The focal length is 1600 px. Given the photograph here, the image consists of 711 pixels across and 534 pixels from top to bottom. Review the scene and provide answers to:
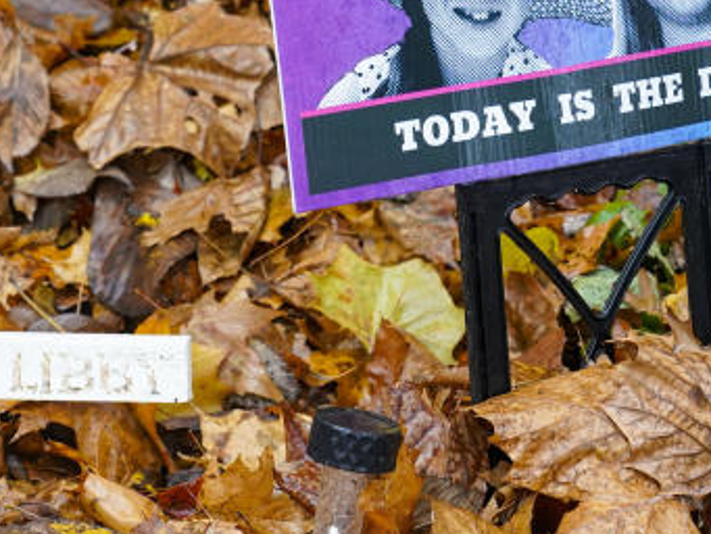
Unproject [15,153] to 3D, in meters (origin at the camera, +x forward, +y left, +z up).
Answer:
(3.15, 0.68, 0.22)

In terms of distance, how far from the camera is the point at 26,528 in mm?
2426

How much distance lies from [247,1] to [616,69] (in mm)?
1389

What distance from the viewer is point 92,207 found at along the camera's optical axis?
319 cm

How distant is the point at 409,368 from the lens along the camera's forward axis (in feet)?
8.91

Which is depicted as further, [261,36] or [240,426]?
[261,36]

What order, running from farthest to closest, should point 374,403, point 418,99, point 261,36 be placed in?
point 261,36, point 374,403, point 418,99

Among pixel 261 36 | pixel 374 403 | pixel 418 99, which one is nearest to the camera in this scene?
pixel 418 99

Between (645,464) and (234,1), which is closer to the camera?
(645,464)

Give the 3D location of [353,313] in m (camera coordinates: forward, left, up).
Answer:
(2.87, 0.01, -0.08)

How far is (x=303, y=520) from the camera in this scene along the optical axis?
2.52 meters

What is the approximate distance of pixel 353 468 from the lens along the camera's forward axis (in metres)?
2.12

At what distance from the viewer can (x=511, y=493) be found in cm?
255

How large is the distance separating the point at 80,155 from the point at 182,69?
27cm

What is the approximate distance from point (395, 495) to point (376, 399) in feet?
1.13

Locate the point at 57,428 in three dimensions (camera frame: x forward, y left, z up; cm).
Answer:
(272, 51, -28)

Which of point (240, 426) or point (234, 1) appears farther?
point (234, 1)

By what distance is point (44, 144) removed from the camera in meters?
3.27

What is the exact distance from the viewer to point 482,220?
2.40 metres

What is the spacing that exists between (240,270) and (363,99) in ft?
2.89

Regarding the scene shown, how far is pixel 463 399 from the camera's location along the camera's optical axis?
267 centimetres

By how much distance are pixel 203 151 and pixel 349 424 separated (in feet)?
3.79

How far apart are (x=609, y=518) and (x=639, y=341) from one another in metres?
0.30
